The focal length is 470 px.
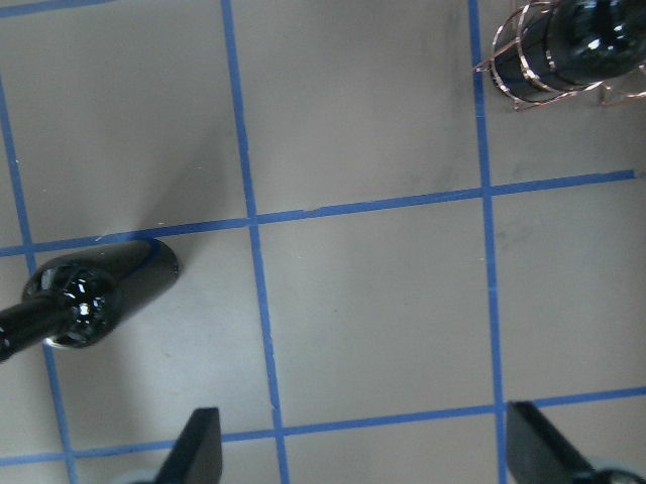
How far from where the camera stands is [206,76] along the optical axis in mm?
469

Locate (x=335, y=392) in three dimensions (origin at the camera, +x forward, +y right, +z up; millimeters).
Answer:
(513, 7, -169)

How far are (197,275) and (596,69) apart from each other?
40.0 centimetres

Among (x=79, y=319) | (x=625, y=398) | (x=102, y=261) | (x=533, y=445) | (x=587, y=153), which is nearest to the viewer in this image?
(x=533, y=445)

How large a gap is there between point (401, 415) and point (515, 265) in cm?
20.6

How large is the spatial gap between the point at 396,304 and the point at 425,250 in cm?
6.5

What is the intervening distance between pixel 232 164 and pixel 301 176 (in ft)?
0.23

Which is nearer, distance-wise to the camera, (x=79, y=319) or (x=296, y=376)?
(x=79, y=319)

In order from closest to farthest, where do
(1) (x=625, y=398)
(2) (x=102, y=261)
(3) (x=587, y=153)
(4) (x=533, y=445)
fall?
1. (4) (x=533, y=445)
2. (2) (x=102, y=261)
3. (3) (x=587, y=153)
4. (1) (x=625, y=398)

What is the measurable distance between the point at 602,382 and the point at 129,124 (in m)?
0.57

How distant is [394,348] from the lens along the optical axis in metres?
0.51

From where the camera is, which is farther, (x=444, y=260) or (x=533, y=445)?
(x=444, y=260)

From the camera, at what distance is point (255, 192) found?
484 mm

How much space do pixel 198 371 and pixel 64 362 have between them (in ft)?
0.49

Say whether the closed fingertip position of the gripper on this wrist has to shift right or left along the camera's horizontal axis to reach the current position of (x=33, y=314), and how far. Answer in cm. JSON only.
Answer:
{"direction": "left", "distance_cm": 19.5}

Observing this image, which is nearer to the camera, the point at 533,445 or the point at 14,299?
the point at 533,445

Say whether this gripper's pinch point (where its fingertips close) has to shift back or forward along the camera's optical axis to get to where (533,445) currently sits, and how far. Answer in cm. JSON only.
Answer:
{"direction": "back", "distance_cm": 3.4}

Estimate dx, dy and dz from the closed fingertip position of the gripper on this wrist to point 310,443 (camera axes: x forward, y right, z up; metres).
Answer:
(0.362, -0.032, -0.169)

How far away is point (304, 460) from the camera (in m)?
0.52

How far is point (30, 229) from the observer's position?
491 mm

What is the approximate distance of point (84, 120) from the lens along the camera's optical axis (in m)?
0.48

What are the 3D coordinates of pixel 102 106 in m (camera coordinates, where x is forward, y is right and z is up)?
(0.474, -0.231, 0.135)

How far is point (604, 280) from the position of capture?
49.5cm

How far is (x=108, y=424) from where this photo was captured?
1.706 ft

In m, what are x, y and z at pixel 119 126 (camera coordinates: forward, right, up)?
(0.476, -0.214, 0.115)

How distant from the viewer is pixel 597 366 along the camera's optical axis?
50.8cm

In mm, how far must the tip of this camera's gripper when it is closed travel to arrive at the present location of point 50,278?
274
